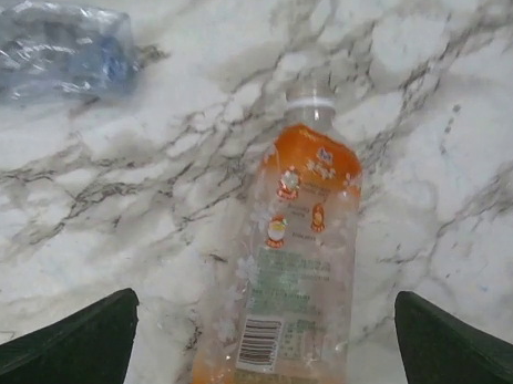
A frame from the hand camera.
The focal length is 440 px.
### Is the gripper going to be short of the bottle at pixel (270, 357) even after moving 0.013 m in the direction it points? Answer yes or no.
yes

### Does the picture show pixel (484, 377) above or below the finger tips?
below

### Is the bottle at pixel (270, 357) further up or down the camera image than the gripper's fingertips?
down

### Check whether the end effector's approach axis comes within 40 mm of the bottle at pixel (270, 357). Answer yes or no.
no

